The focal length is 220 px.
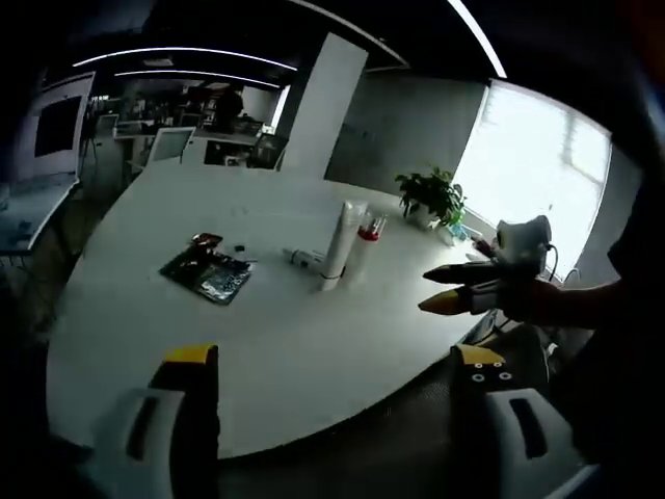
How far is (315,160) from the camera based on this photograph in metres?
3.085

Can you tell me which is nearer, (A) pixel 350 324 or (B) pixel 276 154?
(A) pixel 350 324

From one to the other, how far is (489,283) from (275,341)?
30.3cm

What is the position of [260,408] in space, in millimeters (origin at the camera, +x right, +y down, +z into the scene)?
(-89, 185, 196)

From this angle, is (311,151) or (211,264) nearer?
(211,264)

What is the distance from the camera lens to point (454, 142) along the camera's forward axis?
2.193 meters

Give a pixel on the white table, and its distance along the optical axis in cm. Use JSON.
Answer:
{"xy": [260, 343], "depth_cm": 27.7}

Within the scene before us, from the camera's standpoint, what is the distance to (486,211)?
2.008m

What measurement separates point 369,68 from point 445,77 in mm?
1607

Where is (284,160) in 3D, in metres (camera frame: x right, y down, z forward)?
(-0.728, -1.239, 2.823)

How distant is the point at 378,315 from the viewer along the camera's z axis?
16.27 inches

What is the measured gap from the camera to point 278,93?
3792 millimetres

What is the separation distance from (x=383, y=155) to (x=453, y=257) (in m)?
2.582

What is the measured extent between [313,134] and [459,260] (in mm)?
2707

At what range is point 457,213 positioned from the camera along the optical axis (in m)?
1.063

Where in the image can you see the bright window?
[540, 177]

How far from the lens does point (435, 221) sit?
3.612 feet

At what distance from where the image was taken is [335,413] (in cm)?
21.9

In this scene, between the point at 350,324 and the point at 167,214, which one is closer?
the point at 350,324

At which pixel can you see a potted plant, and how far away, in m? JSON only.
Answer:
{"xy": [431, 194], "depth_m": 1.002}
